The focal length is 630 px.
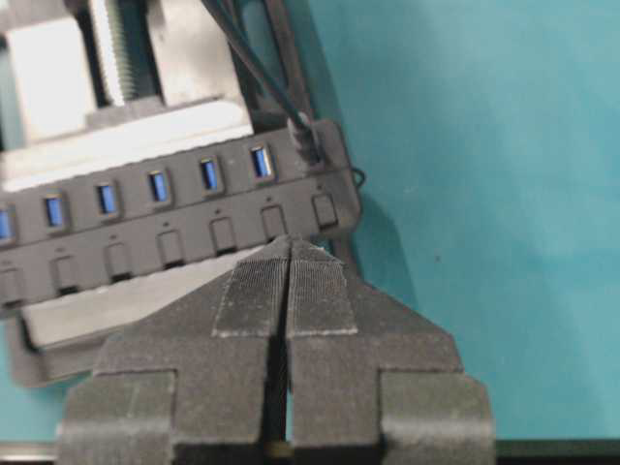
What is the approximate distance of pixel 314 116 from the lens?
11.91 inches

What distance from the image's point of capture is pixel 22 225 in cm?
24.3

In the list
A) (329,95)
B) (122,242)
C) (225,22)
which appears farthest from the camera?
(329,95)

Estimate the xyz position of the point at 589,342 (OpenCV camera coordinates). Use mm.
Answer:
(131, 46, 290)

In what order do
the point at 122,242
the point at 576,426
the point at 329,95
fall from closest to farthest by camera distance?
the point at 122,242 < the point at 576,426 < the point at 329,95

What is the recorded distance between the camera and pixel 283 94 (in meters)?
0.185

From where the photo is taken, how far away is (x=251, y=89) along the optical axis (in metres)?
0.299

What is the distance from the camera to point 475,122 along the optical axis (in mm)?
309

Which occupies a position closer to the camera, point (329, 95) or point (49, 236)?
point (49, 236)

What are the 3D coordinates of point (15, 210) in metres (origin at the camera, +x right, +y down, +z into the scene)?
(-0.113, -0.012, 0.244)

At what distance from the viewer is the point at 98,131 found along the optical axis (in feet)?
0.828

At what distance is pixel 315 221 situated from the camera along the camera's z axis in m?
0.245

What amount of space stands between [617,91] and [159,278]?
0.784ft

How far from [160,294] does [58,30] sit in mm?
139

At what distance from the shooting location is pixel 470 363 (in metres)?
0.289

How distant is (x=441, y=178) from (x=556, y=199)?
0.056 metres

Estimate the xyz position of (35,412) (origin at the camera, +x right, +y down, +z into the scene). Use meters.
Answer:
(-0.122, 0.077, 0.284)

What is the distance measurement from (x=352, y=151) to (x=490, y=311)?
100 millimetres

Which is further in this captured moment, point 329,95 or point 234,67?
point 329,95

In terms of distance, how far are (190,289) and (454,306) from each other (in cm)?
12.6

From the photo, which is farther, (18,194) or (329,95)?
(329,95)

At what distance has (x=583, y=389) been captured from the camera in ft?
0.939

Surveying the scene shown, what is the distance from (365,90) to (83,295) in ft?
0.545
